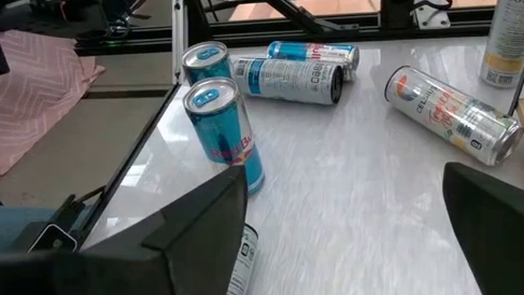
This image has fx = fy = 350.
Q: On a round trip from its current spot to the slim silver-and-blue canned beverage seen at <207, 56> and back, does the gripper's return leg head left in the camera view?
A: No
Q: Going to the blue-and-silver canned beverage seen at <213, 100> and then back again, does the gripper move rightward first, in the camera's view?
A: No
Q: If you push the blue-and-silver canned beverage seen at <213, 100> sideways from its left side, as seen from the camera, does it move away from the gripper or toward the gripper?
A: Toward the gripper
